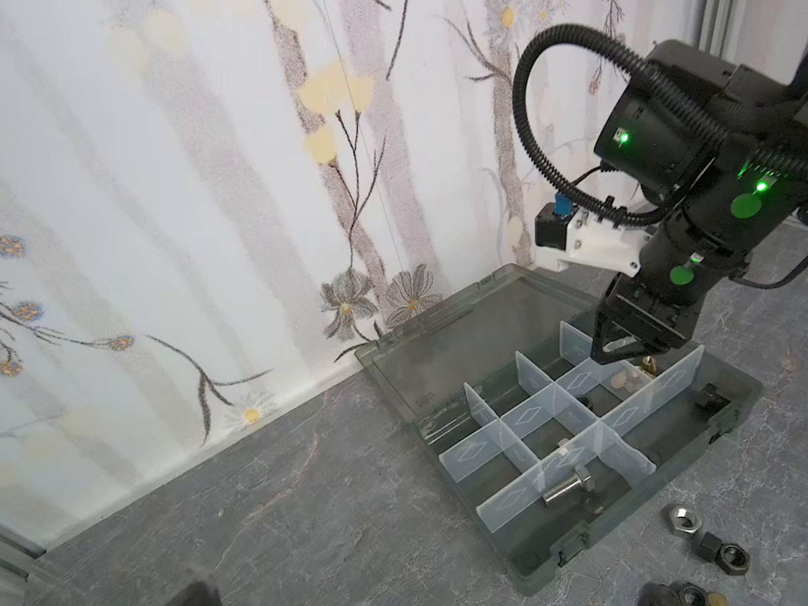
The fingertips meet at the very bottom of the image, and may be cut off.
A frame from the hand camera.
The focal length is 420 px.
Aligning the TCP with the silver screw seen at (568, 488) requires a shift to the right.
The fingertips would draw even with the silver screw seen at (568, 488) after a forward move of 24.4 cm.
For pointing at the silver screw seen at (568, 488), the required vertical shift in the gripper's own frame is down.
